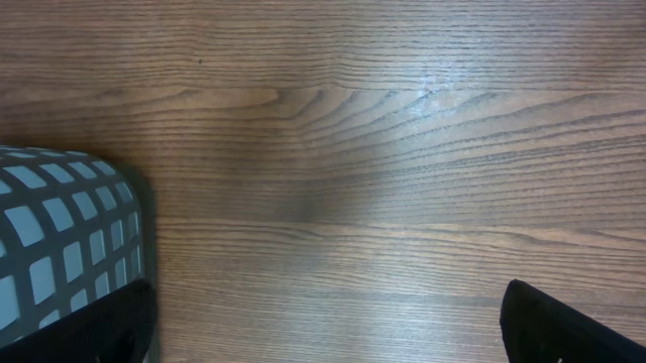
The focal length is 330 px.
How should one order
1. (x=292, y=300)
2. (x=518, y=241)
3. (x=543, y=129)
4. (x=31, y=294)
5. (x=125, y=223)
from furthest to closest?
1. (x=292, y=300)
2. (x=518, y=241)
3. (x=543, y=129)
4. (x=125, y=223)
5. (x=31, y=294)

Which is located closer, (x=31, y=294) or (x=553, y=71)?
(x=31, y=294)

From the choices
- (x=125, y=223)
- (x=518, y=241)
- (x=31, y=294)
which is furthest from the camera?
(x=518, y=241)

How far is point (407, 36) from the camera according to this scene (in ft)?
0.892

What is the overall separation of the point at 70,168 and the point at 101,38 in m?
0.137

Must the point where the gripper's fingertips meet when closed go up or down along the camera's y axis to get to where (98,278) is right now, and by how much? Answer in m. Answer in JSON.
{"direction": "down", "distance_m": 0.033}

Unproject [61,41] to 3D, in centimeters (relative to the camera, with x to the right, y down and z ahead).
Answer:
(-24.1, -12.9, 29.6)

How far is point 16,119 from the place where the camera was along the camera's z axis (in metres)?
0.315

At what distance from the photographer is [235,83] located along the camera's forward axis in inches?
11.47

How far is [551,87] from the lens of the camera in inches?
10.65

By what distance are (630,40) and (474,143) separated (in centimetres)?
13.9

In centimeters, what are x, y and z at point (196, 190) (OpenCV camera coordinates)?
(-12.3, 0.7, 31.5)

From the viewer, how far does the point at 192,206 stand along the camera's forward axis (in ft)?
1.047

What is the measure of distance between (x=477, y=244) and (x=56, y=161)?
1.144 feet

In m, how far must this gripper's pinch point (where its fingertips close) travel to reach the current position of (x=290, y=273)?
0.239

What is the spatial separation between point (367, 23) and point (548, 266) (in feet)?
0.901

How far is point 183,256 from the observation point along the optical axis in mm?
331

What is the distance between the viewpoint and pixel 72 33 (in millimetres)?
294

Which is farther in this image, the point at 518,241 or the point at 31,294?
the point at 518,241

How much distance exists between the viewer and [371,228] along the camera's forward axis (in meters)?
0.309

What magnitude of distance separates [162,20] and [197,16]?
0.107 feet

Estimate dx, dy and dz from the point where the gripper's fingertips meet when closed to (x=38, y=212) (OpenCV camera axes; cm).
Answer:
(-16.0, -1.7, 8.8)

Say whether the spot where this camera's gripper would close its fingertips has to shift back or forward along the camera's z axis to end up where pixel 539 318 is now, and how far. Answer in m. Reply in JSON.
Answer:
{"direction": "back", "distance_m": 0.018}

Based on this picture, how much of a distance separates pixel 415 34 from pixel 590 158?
186 mm

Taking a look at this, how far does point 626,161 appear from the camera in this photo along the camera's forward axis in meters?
0.278

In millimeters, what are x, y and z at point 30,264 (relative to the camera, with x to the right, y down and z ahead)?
(-155, 43, 172)

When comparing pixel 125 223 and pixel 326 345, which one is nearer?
pixel 125 223
